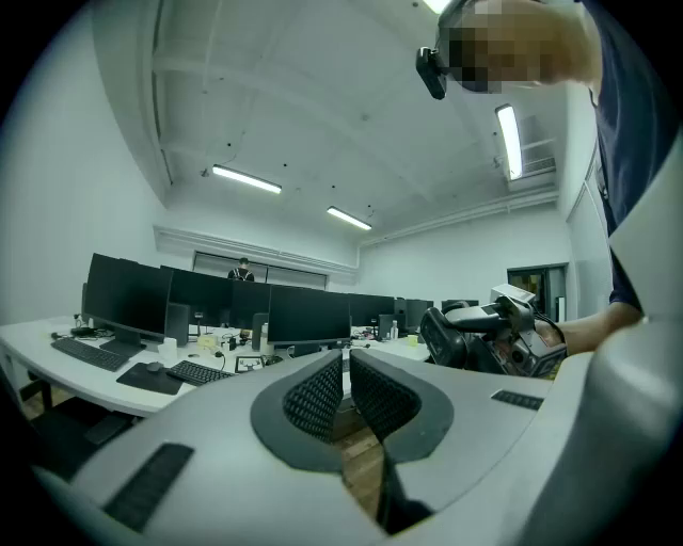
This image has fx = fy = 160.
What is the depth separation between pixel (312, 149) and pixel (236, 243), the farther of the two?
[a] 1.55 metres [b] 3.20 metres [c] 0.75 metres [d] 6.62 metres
[c]

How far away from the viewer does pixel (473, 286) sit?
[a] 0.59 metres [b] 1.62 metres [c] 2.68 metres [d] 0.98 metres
[c]

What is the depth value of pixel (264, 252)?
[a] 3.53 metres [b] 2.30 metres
[a]

